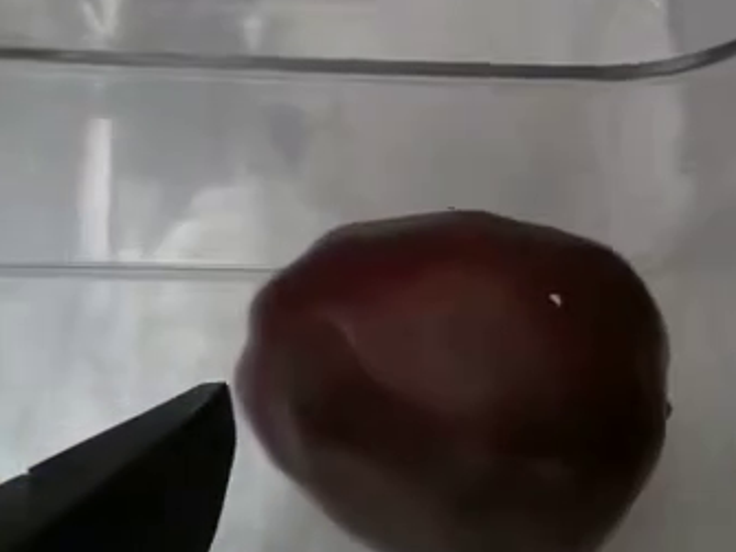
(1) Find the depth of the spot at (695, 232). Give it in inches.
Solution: About 7.0 in
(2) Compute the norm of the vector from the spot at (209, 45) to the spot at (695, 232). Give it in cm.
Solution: About 14.1 cm
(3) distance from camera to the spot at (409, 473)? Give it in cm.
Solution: About 9.9 cm
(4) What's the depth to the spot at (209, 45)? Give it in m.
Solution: About 0.203 m
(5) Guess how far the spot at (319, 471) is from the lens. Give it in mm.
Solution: About 112 mm
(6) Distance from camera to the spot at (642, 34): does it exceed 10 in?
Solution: No
